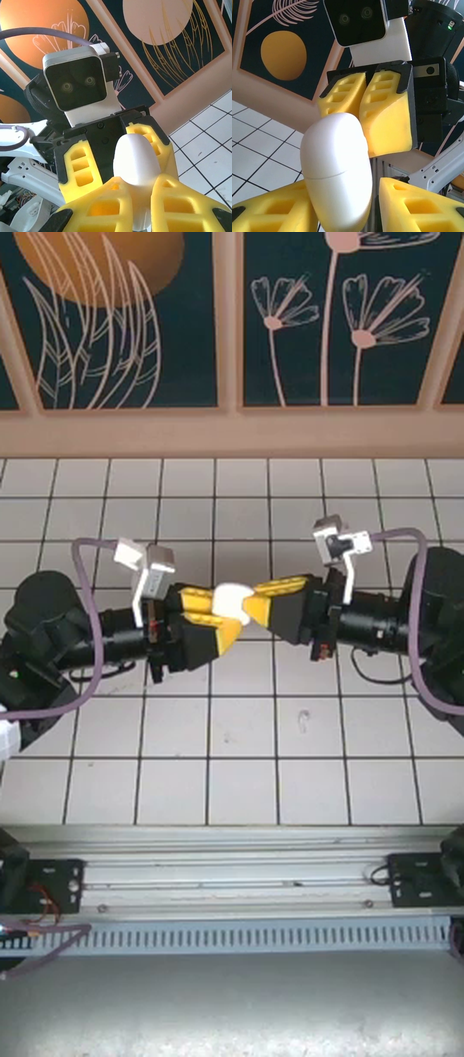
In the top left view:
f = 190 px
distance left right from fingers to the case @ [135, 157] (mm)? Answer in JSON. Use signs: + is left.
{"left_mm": 3}
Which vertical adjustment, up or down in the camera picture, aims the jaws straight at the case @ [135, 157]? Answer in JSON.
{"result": "up"}
